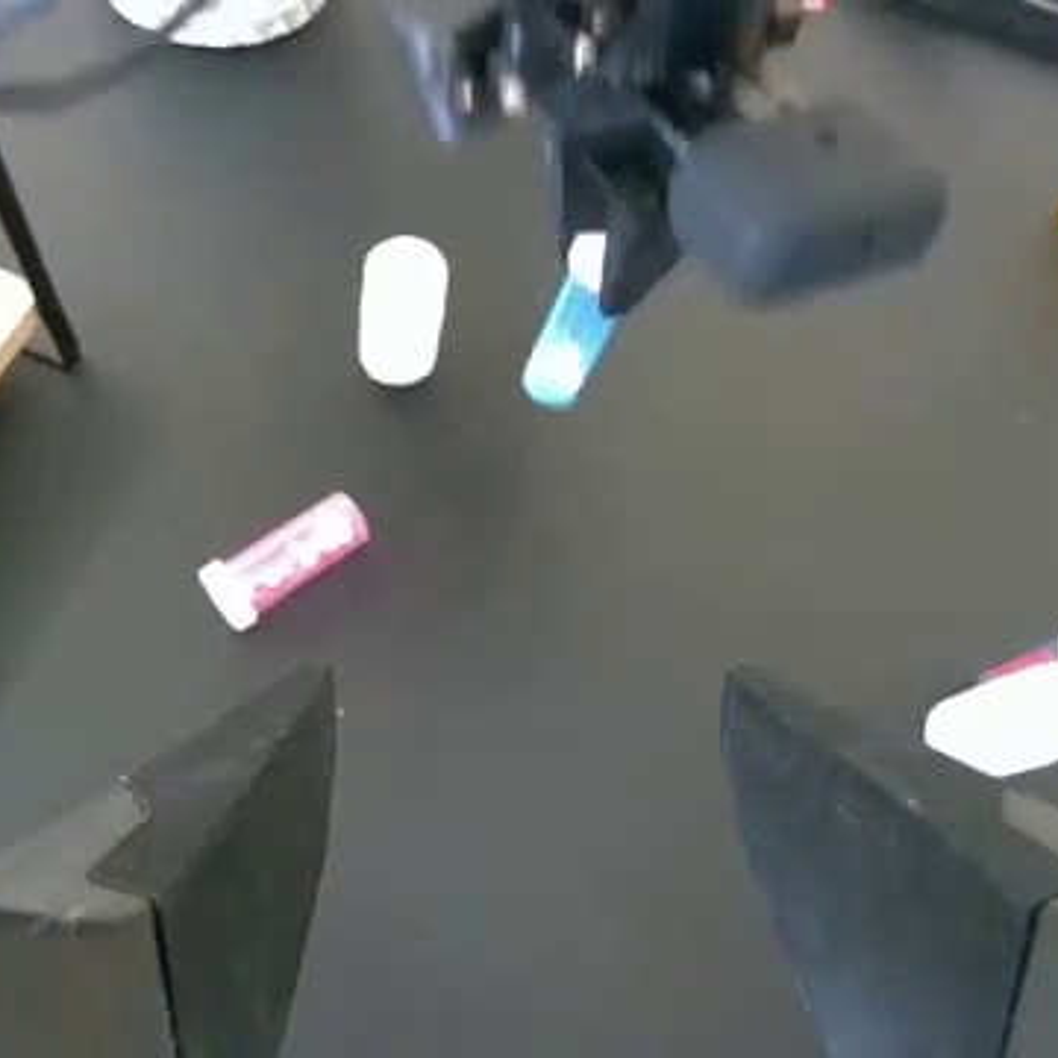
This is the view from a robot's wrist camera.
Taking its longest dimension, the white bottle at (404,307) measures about 6.4 centimetres.
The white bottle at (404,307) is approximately 3.4 centimetres in width.
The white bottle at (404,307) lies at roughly 36.8 centimetres from the camera.
